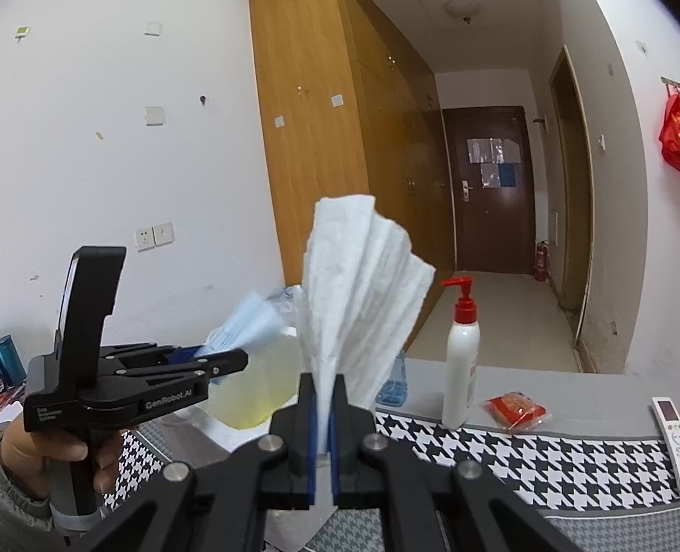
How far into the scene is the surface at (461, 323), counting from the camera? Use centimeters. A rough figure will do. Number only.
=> 34
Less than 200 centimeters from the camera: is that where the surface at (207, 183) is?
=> Yes.
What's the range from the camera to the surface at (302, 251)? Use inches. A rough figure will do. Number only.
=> 67
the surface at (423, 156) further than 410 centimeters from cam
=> No.
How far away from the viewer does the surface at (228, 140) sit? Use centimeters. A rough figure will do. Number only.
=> 137
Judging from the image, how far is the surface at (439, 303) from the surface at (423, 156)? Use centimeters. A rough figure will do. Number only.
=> 133
